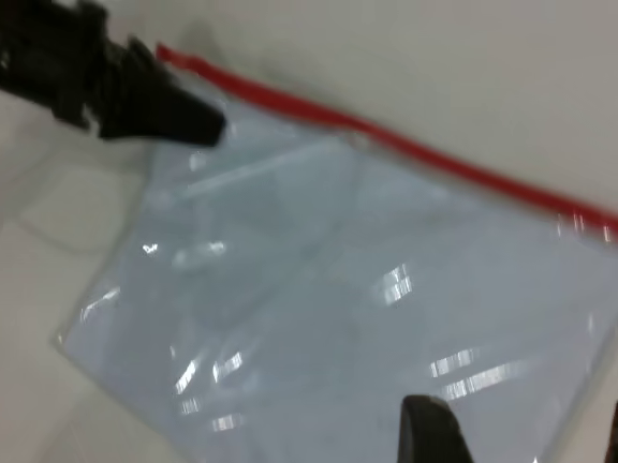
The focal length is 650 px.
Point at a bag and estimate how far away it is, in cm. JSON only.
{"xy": [338, 289], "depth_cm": 35.7}
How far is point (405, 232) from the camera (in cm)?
35.3
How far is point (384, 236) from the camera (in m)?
0.358
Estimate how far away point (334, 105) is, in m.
0.401
